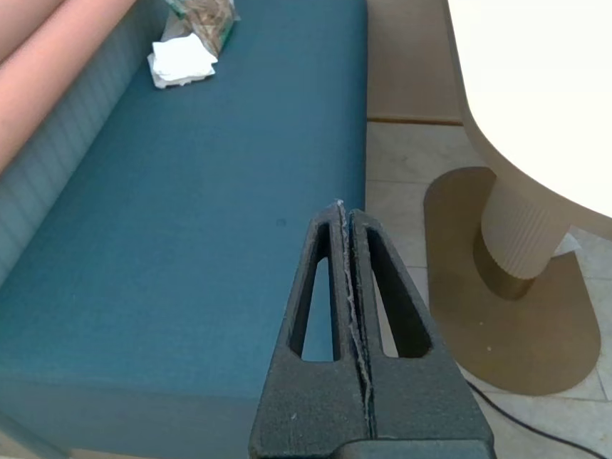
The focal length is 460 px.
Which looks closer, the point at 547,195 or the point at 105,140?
the point at 547,195

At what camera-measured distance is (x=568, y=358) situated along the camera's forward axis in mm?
1016

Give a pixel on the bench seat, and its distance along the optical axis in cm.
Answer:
(177, 228), 73.6 cm

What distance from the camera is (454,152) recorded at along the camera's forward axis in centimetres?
150.6

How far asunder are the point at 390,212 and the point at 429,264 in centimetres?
21.7

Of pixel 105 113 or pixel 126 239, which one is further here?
pixel 105 113

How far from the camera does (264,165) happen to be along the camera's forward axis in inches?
32.79

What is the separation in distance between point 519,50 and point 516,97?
0.290 feet

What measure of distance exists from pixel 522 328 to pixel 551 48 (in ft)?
2.437

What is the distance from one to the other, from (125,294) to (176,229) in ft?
0.430

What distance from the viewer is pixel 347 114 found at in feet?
3.091

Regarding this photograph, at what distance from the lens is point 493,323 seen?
107.6 centimetres

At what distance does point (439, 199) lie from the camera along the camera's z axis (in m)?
1.339

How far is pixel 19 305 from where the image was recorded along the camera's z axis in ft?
2.130

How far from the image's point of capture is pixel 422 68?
1.536m

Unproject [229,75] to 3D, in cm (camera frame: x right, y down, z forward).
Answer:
(-17.0, -34.3, 104.1)

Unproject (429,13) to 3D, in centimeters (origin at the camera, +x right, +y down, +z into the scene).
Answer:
(36.8, -64.6, 140.7)

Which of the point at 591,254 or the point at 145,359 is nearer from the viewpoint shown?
the point at 145,359
